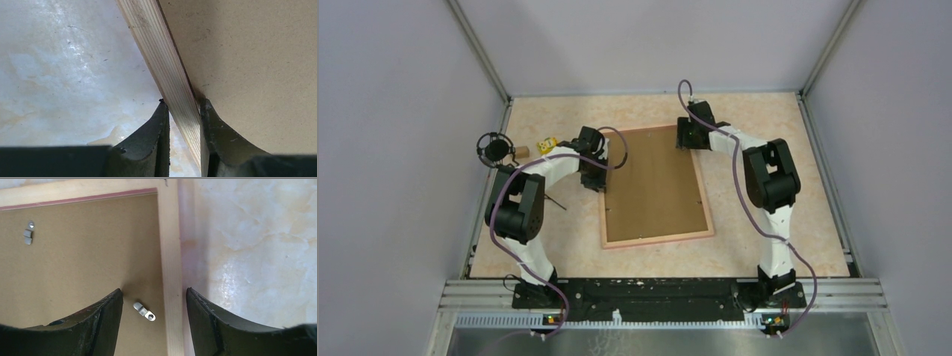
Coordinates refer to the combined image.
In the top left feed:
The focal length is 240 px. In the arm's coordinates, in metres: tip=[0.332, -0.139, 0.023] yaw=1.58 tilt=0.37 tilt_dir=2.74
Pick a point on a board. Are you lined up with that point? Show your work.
Board: at (291, 24)
Spot straight below the gripper: (187, 105)
Error right in the image ≈ 0.062 m
Error up in the image ≈ 0.047 m
Image right, in the arm's axes = (cos(yaw), sin(yaw)) = (cos(1.58), sin(1.58)) = (-0.009, 1.000)
Image up, in the arm's axes = (-sin(yaw), cos(yaw)) = (-1.000, -0.009)
Move = error right * image right + error up * image up = 0.062 * (-0.009, 1.000) + 0.047 * (-1.000, -0.009) = (-0.048, 0.062) m
New position = tip + move = (0.332, -0.139) + (-0.048, 0.062) = (0.284, -0.077) m
Length of the move = sqrt((-0.048)^2 + 0.062^2) = 0.078 m
Lined up (within 0.02 m)? 0.078 >= 0.02, so no
